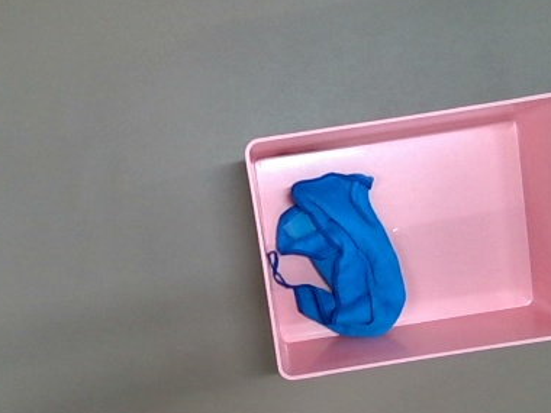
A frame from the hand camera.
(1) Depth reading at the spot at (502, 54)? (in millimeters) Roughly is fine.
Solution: 657 mm.
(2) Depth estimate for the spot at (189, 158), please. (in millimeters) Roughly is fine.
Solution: 639 mm.
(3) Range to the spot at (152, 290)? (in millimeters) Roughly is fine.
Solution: 640 mm.
